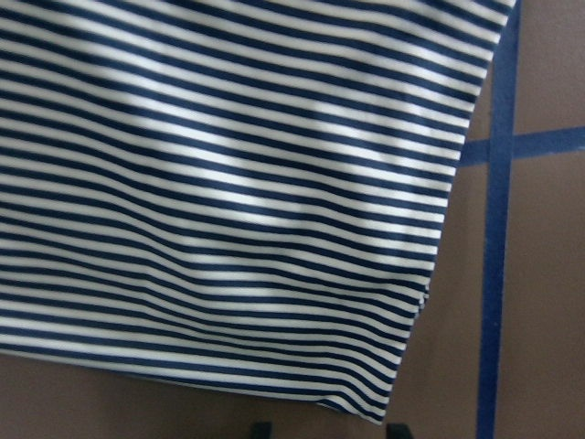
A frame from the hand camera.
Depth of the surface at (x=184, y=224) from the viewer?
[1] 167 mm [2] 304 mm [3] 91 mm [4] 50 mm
[1] 167 mm
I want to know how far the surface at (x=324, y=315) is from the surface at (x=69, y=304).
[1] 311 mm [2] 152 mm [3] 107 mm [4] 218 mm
[3] 107 mm
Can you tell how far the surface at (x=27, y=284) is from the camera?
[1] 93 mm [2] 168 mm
[2] 168 mm
